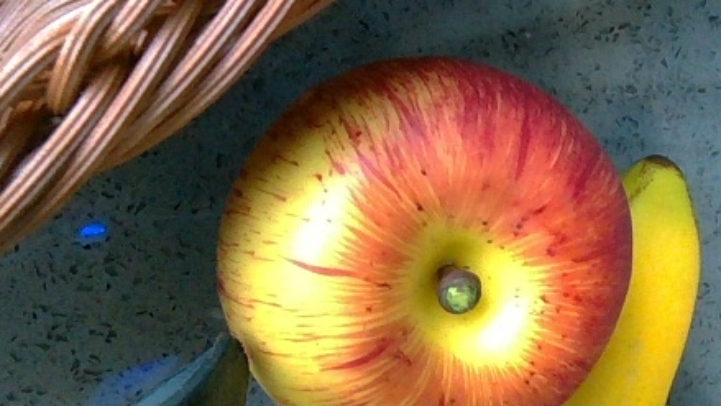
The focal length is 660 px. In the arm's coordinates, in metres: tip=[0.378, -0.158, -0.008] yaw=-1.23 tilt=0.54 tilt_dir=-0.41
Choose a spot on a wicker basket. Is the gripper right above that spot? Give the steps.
Wicker basket: pixel (46, 64)
Spot straight below the gripper: (493, 351)
Gap right in the picture ≈ -0.061 m
Gap up in the picture ≈ 0.042 m
Picture right, in the arm's axes = (cos(yaw), sin(yaw)) = (cos(-1.23), sin(-1.23)) = (0.334, -0.942)
Picture up, in the arm's axes = (-sin(yaw), cos(yaw)) = (0.942, 0.334)
Move = gap right · picture right + gap up · picture up = -0.061 · (0.334, -0.942) + 0.042 · (0.942, 0.334) = (0.019, 0.071) m
New position = tip + move = (0.378, -0.158) + (0.019, 0.071) = (0.397, -0.087) m
Distance to move = √(0.019² + 0.071²) = 0.073 m
Lined up (within 0.02 m)? 0.073 ≥ 0.02, so no
